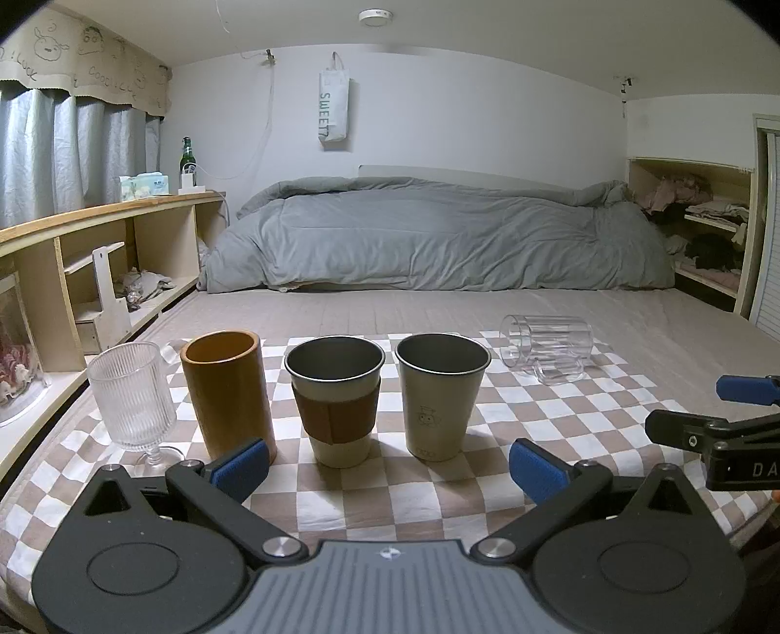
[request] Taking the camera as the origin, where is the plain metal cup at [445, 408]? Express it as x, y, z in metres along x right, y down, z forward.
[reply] [0.048, 0.045, 0.305]
